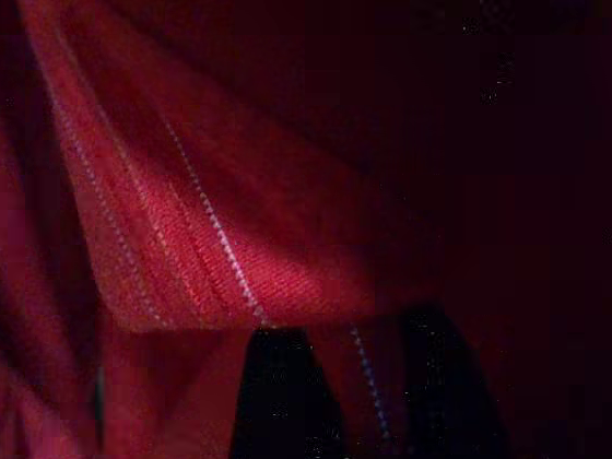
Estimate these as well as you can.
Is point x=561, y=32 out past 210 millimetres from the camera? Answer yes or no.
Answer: No.
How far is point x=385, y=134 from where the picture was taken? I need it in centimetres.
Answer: 8.5 centimetres.
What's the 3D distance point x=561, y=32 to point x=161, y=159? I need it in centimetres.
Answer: 8.4 centimetres.
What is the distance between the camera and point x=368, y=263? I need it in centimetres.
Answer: 7.8 centimetres.
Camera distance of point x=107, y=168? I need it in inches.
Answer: 3.4 inches.
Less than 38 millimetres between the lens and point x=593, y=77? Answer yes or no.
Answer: No.
